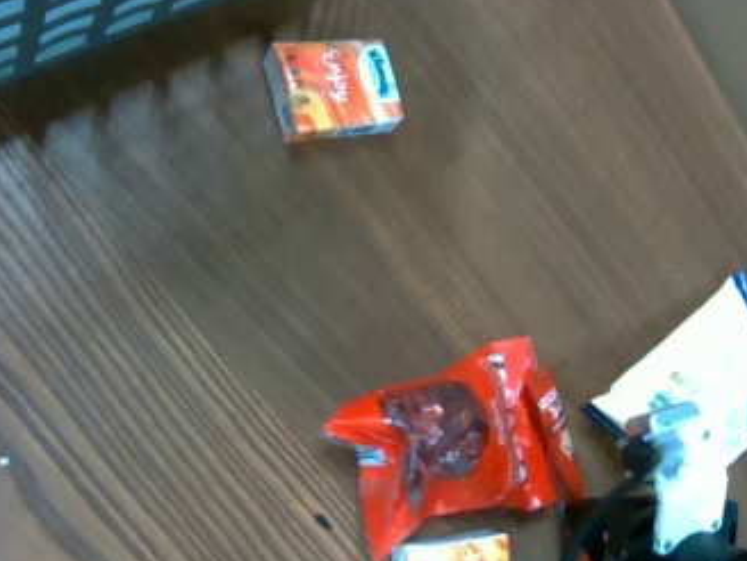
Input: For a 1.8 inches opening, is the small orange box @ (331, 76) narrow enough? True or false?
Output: false
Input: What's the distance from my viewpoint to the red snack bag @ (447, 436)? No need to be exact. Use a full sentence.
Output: From where the picture was taken, the red snack bag @ (447, 436) is about 17 inches away.
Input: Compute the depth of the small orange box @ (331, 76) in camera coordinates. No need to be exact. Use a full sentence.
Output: Relative to the camera, the small orange box @ (331, 76) sits at a depth of 17 inches.
